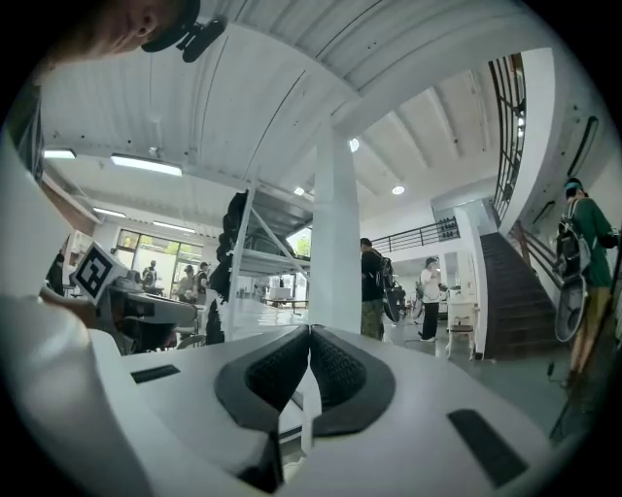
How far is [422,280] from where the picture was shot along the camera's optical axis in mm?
2509

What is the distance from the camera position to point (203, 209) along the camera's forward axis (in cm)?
293.3

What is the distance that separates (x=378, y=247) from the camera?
711.6 centimetres

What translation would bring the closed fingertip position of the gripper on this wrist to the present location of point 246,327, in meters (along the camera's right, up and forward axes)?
(-0.333, -0.355, 0.572)

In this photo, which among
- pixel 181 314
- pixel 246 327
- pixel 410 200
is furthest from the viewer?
pixel 410 200

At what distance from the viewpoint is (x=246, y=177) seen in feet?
6.780

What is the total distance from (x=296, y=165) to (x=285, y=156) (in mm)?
320

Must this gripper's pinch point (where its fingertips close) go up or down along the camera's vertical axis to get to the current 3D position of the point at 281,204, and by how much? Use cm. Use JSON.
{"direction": "up", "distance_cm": 39.8}

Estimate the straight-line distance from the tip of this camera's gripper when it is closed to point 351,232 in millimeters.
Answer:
858

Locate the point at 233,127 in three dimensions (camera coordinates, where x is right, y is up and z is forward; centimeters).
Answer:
(-88.0, 139.2, 125.6)

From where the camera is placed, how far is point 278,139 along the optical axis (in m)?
1.463

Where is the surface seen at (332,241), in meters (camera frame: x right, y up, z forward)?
(0.120, 0.048, 0.805)

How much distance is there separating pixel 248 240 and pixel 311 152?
1130 mm

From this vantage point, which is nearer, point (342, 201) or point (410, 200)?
point (342, 201)

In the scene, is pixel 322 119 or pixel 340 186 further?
pixel 322 119

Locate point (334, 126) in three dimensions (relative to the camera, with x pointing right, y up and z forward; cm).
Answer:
(21.5, 113.0, 109.6)

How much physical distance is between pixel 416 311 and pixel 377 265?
1859 millimetres

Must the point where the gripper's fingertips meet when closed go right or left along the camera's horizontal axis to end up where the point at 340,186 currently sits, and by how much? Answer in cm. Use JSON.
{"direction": "right", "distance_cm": 20.7}

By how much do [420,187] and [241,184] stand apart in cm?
736.1

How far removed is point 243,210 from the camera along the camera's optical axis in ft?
2.643

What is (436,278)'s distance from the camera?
7.658ft

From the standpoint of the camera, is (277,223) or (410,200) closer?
(277,223)

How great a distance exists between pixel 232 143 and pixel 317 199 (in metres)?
1.477

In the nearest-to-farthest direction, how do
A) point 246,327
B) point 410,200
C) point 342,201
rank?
point 246,327 → point 342,201 → point 410,200

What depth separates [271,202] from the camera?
1.036 metres

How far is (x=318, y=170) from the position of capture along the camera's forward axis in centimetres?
109.9

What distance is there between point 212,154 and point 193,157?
33.2cm
